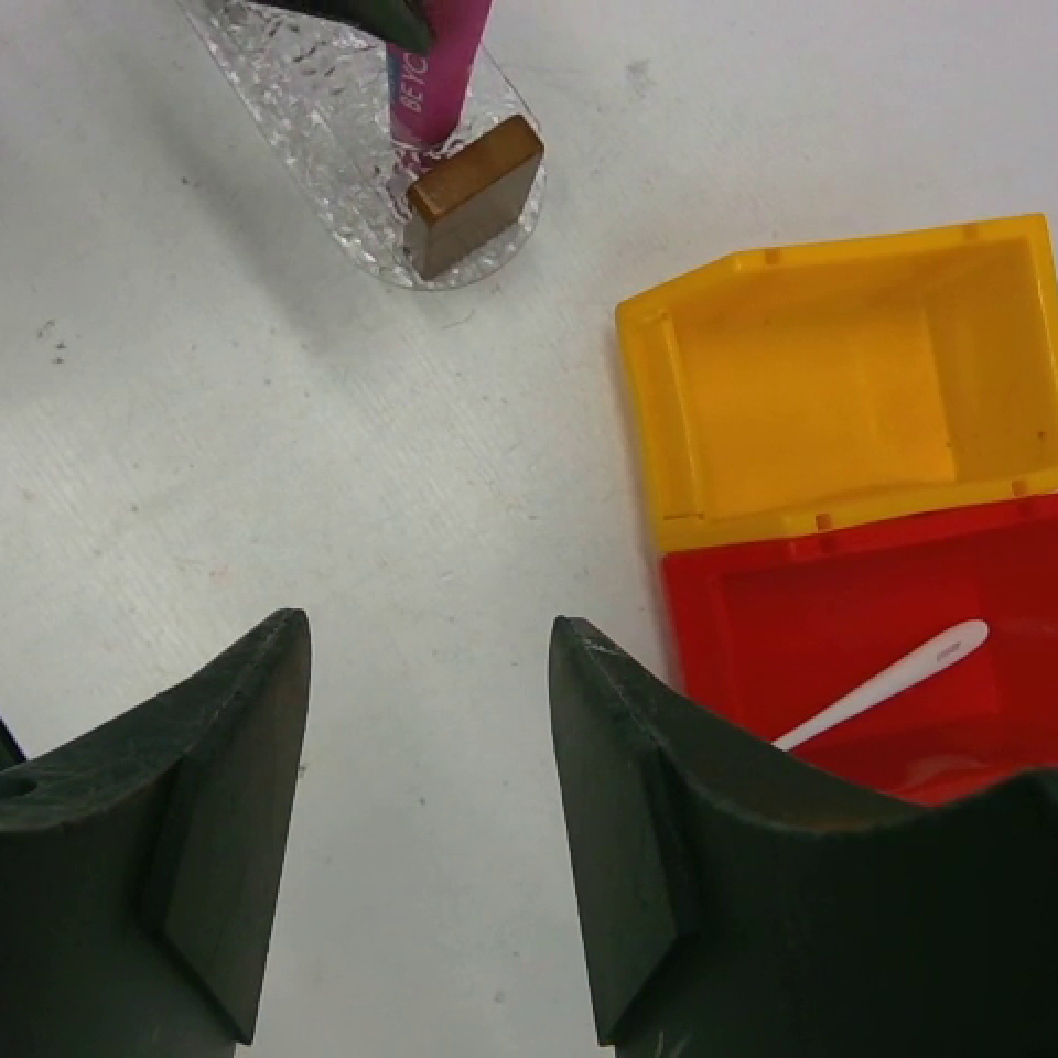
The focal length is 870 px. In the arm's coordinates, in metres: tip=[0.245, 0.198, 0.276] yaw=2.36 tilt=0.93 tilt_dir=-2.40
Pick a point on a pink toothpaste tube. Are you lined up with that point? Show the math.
Pink toothpaste tube: pixel (426, 82)
Going straight down, the gripper lands at: (401, 600)
Offset right in the image ≈ 0.006 m
Offset up in the image ≈ 0.197 m
Image right, in the arm's axes = (cos(yaw), sin(yaw)) = (cos(2.36), sin(2.36)) = (-0.710, 0.704)
Image up, in the arm's axes = (-sin(yaw), cos(yaw)) = (-0.704, -0.710)
Move = offset right × image right + offset up × image up = 0.006 × (-0.710, 0.704) + 0.197 × (-0.704, -0.710) = (-0.143, -0.136) m
New position = tip + move = (0.245, 0.198) + (-0.143, -0.136) = (0.102, 0.062) m
Length of the move = √((-0.143)² + (-0.136)²) = 0.197 m
Lined up (within 0.02 m)? 0.197 ≥ 0.02, so no
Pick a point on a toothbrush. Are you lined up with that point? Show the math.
Toothbrush: pixel (964, 638)
Going straight down, the gripper lands at: (401, 600)
Offset right in the image ≈ 0.275 m
Offset up in the image ≈ -0.019 m
Image right, in the arm's axes = (cos(yaw), sin(yaw)) = (cos(2.36), sin(2.36)) = (-0.710, 0.704)
Image up, in the arm's axes = (-sin(yaw), cos(yaw)) = (-0.704, -0.710)
Move = offset right × image right + offset up × image up = 0.275 × (-0.710, 0.704) + (-0.019) × (-0.704, -0.710) = (-0.182, 0.207) m
New position = tip + move = (0.245, 0.198) + (-0.182, 0.207) = (0.063, 0.405) m
Length of the move = √((-0.182)² + 0.207²) = 0.276 m
Lined up (within 0.02 m)? 0.276 ≥ 0.02, so no
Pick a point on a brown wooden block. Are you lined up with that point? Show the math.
Brown wooden block: pixel (470, 199)
Going straight down, the gripper lands at: (401, 600)
Offset right in the image ≈ 0.026 m
Offset up in the image ≈ 0.165 m
Image right, in the arm's axes = (cos(yaw), sin(yaw)) = (cos(2.36), sin(2.36)) = (-0.710, 0.704)
Image up, in the arm's axes = (-sin(yaw), cos(yaw)) = (-0.704, -0.710)
Move = offset right × image right + offset up × image up = 0.026 × (-0.710, 0.704) + 0.165 × (-0.704, -0.710) = (-0.135, -0.099) m
New position = tip + move = (0.245, 0.198) + (-0.135, -0.099) = (0.110, 0.099) m
Length of the move = √((-0.135)² + (-0.099)²) = 0.167 m
Lined up (within 0.02 m)? 0.167 ≥ 0.02, so no
